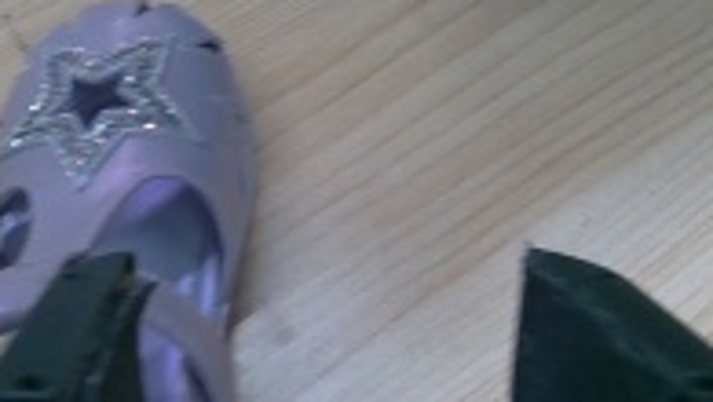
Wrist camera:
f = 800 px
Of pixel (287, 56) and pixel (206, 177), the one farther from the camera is pixel (287, 56).
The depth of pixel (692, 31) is 25 cm.
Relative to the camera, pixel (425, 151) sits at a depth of 23 cm.
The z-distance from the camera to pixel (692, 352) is 8 cm.
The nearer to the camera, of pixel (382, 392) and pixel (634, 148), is pixel (382, 392).
